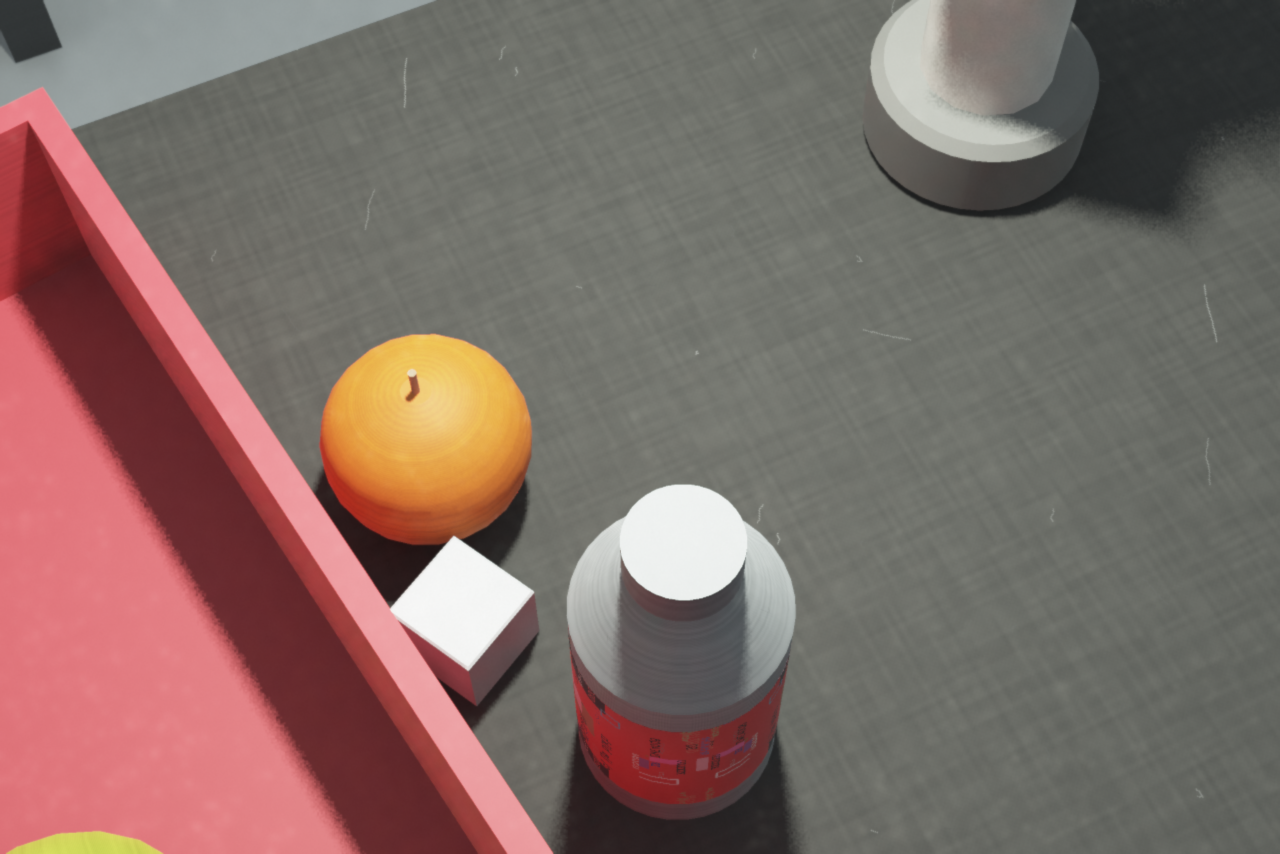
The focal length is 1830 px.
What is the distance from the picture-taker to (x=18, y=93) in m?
1.721

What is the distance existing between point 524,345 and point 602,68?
0.392ft

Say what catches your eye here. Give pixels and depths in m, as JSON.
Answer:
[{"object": "bottle", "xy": [679, 653], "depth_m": 0.442}]

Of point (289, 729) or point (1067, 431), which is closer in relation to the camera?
point (289, 729)

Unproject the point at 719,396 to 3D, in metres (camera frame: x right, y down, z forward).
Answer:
(0.026, -0.010, 0.595)

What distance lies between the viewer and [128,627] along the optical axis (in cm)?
55.4

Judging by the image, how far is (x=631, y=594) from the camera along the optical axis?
0.437 meters

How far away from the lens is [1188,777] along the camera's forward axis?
533 millimetres

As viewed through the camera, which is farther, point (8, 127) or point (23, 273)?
point (23, 273)

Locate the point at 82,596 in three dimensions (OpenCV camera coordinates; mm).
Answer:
(-170, 52, 559)

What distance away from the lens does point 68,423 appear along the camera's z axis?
588 millimetres

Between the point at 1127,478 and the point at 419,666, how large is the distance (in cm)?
24.2

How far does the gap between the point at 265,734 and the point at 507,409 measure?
0.390ft

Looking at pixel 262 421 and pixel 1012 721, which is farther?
pixel 1012 721

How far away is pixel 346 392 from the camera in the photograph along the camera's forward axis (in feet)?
1.759

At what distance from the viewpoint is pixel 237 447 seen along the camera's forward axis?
1.686 ft

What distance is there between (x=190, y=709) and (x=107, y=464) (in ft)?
0.293

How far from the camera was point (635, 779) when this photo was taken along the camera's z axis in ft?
1.649
